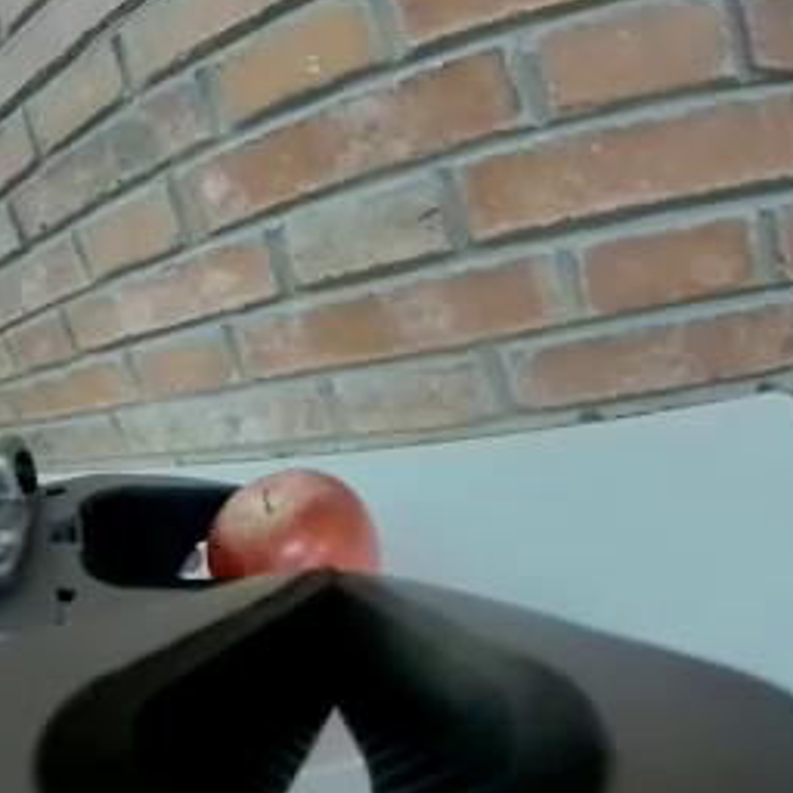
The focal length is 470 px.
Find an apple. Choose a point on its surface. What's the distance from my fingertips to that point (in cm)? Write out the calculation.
Where the fingertips would meet: at (330, 569), depth ≈ 10.7 cm
Apple: at (289, 521), depth ≈ 18.6 cm
Ahead = object depth - fingertip depth = 18.6 - 10.7 = 7.9 cm
Right of the fingertips ≈ -2.2 cm
Down from the fingertips ≈ 1.8 cm
Straight-line distance = sqrt(ahead^2 + right^2 + down^2) = sqrt(7.9^2 + (-2.2)^2 + 1.8^2) = 8.4 cm
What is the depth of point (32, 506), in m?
0.165
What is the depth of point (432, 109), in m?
0.243
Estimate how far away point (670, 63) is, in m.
0.195
